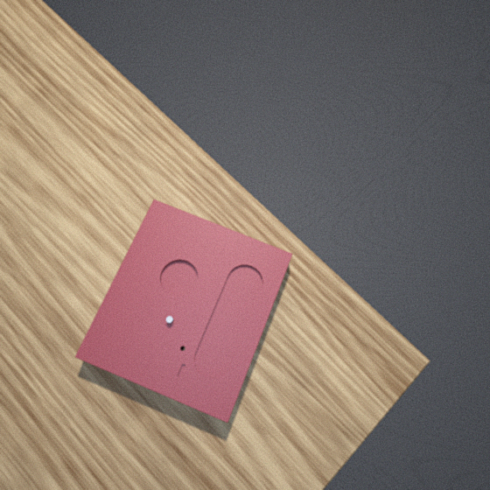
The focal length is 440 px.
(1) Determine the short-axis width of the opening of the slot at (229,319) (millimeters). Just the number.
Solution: 43
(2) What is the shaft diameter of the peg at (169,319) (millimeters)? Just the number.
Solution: 7
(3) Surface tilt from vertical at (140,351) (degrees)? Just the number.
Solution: 90
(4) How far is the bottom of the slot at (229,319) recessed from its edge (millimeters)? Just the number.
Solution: 5
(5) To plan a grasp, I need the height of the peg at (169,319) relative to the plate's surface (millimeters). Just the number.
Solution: 8
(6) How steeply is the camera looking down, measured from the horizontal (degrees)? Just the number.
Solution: 73
